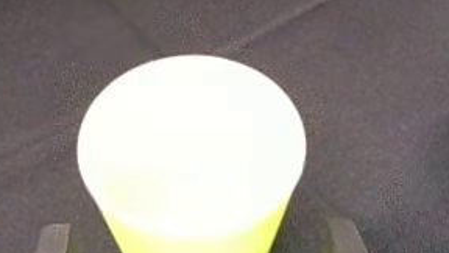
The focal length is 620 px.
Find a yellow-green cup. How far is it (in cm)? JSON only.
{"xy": [192, 144], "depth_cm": 19.1}
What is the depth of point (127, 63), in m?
0.31
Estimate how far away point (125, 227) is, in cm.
15.7
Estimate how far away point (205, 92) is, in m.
0.19
